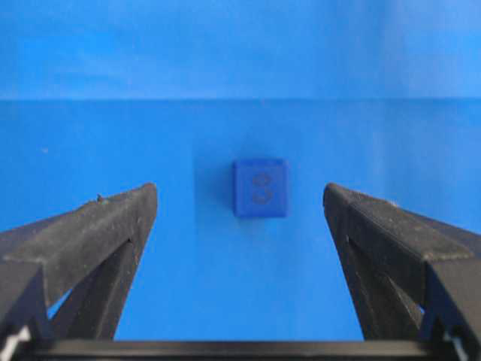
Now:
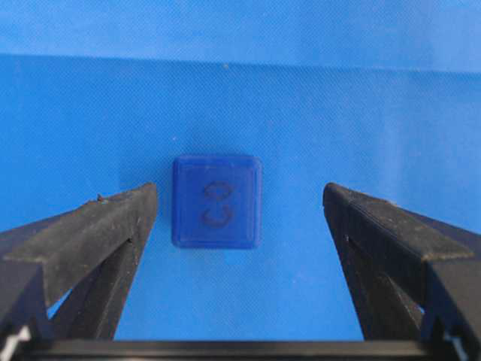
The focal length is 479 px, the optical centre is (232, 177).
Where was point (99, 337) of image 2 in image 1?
on the gripper
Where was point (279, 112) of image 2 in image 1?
[299, 129]
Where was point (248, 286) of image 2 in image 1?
[282, 249]
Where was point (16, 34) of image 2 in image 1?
[125, 84]
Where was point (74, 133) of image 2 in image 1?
[164, 148]
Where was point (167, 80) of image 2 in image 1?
[224, 110]
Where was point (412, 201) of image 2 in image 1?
[394, 188]
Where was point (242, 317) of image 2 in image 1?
[278, 270]
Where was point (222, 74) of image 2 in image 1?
[260, 106]
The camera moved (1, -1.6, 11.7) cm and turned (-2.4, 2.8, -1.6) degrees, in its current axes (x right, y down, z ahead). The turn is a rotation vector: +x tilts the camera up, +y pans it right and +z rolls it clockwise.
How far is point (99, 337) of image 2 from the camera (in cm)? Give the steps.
Match in image 1: it moves with the camera, so can't triangulate
Depth by eye ~ 12.3 cm
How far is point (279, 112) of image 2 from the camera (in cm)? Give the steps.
Match in image 1: (299, 129)
Lens distortion: small
Without the rotation = (299, 129) rotated by (2.4, -2.8, 1.6) degrees = (277, 111)
Shift in x = 277 - 279 = -2 px, too small to triangulate
Depth by eye ~ 24.0 cm
